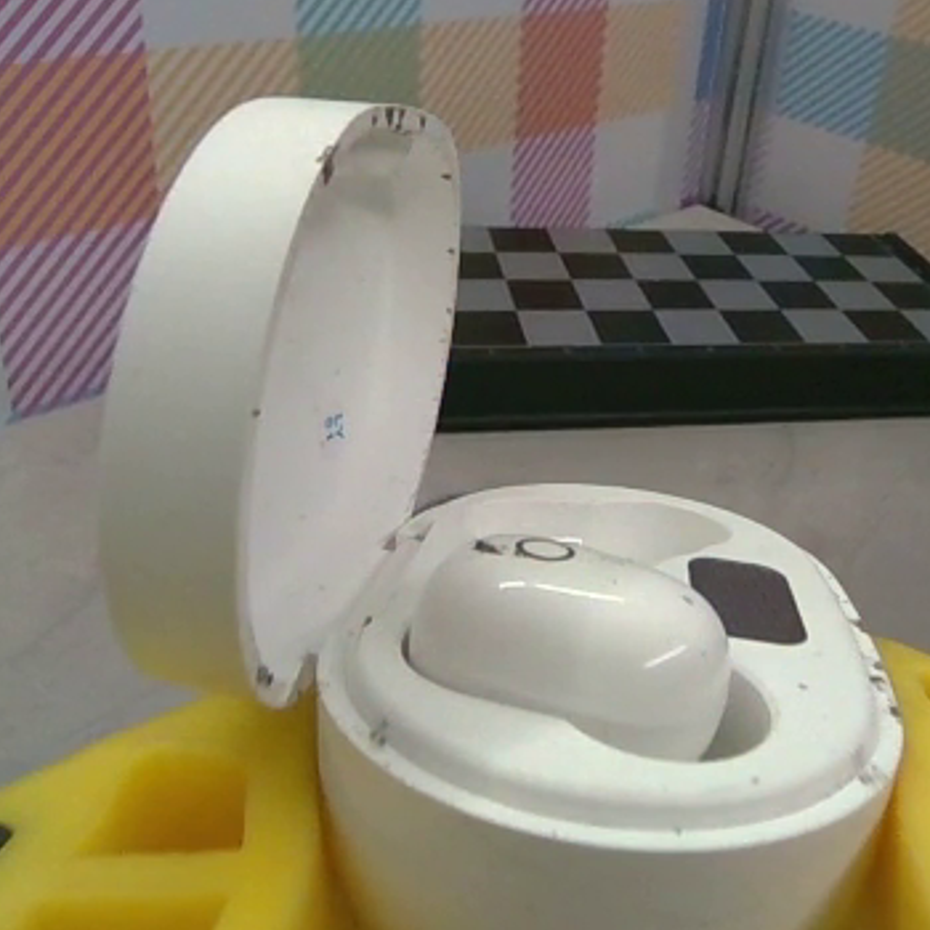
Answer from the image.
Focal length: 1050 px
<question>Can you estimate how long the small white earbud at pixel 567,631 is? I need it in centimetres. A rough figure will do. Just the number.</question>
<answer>2</answer>
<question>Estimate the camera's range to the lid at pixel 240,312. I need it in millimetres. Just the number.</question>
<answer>64</answer>
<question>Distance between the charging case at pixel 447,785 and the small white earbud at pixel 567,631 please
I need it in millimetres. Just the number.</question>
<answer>11</answer>
